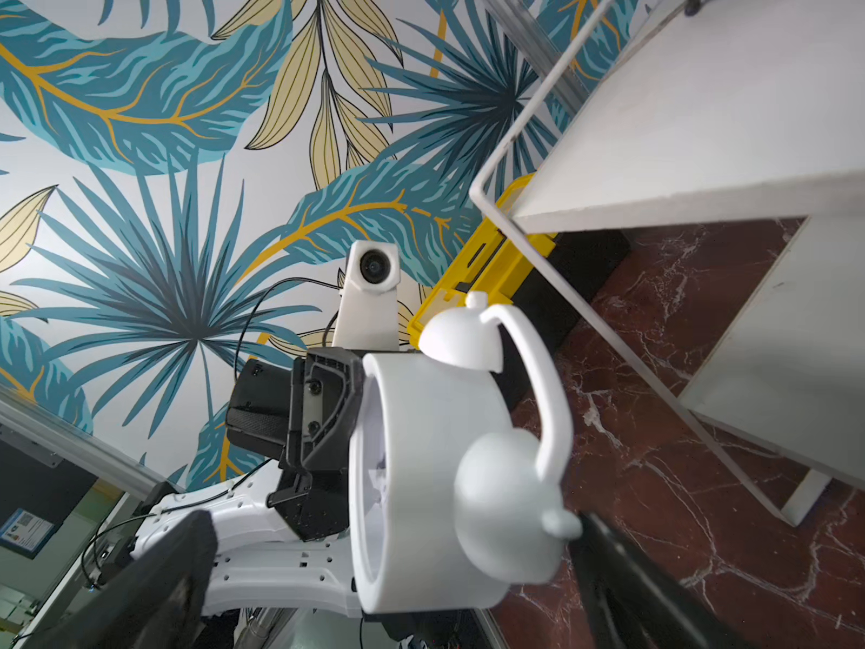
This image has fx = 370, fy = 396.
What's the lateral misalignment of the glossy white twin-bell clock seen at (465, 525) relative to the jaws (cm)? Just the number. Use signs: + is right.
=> 2.0
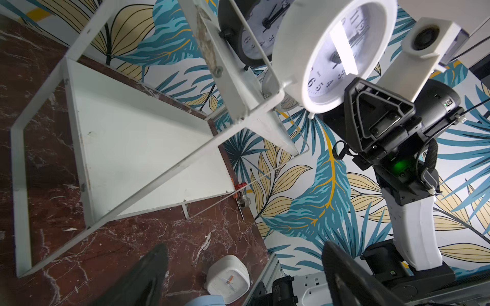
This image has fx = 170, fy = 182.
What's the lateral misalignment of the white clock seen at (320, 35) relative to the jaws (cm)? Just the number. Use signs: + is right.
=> 4.8
